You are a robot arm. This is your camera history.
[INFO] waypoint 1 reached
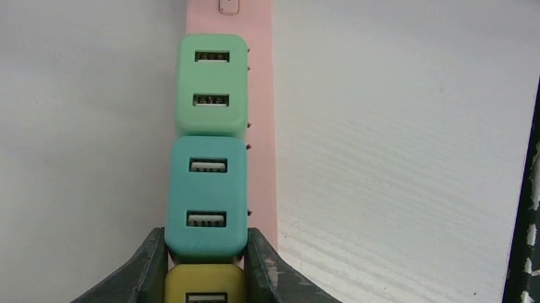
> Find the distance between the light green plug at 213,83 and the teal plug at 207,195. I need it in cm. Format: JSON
{"value_cm": 4.0}
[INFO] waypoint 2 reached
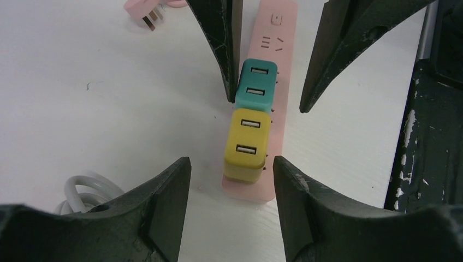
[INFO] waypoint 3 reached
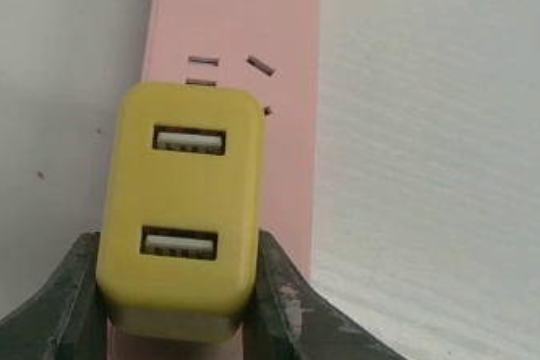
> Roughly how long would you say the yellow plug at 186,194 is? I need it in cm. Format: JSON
{"value_cm": 4.3}
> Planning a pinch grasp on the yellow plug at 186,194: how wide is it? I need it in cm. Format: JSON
{"value_cm": 2.5}
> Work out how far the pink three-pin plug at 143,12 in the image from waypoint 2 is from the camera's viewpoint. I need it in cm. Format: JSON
{"value_cm": 25.3}
